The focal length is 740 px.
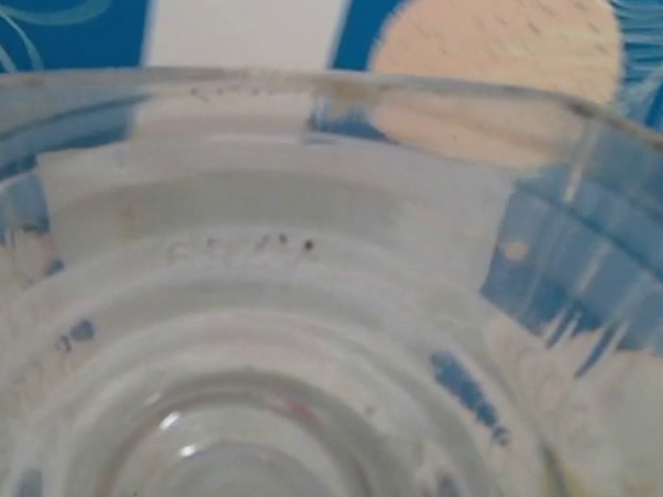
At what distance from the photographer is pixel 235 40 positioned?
487 mm

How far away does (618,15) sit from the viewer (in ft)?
1.640

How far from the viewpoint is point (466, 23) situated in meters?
0.494

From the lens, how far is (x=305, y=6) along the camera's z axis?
477mm

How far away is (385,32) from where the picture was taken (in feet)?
1.616

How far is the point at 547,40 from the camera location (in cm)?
50.6

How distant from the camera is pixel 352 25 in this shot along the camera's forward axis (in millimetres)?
488
